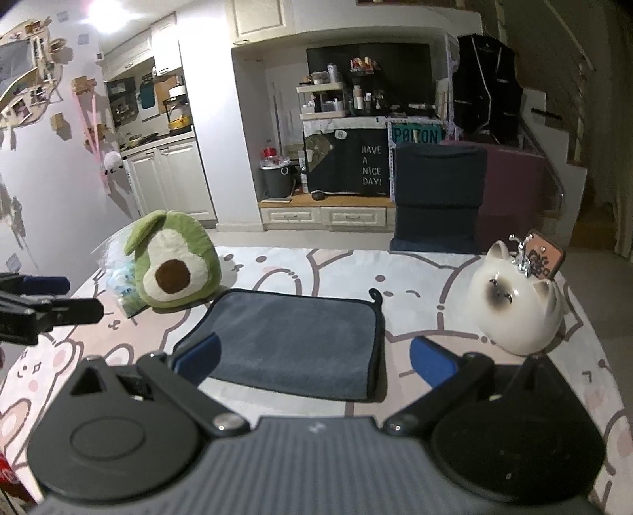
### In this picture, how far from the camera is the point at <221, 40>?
1.54 metres

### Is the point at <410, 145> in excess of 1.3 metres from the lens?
no

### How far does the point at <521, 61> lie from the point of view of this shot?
1.19 metres

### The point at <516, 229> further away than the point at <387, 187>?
no

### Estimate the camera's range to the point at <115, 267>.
0.51 metres

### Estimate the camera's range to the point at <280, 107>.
2.24 metres

